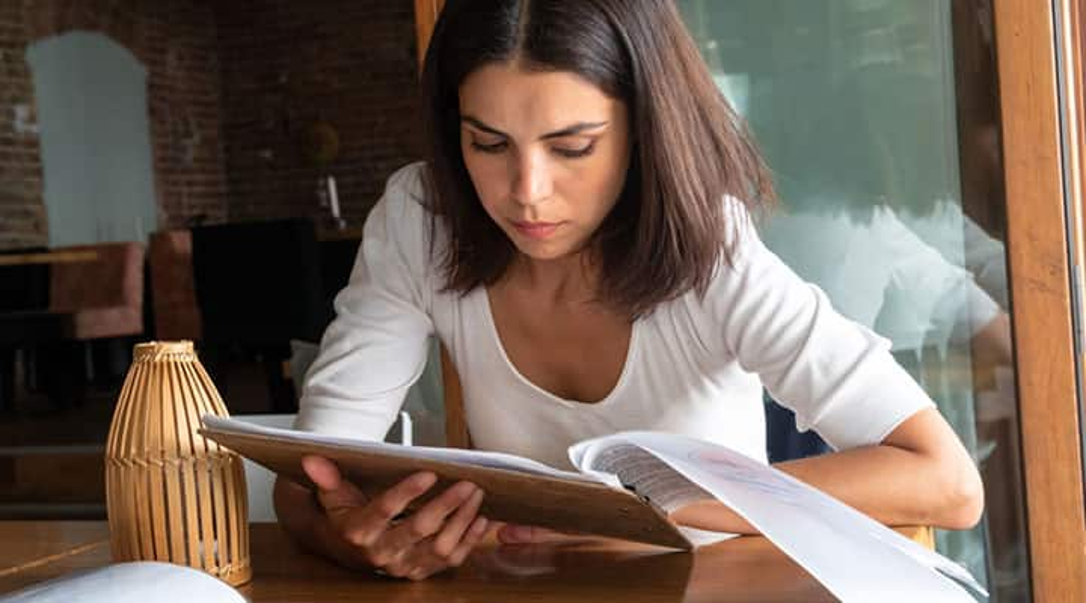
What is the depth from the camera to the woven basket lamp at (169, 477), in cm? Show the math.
Edge pixels: (168, 341), (179, 564)
Physical size across the view ≈ 14.8 cm
Apparent size = √((179 − 168)² + (564 − 341)²) = 223 px
Focal length ≈ 1280 px
Depth = focal length × physical size / apparent size = 1280 × 14.8 / 223 = 85.0 cm
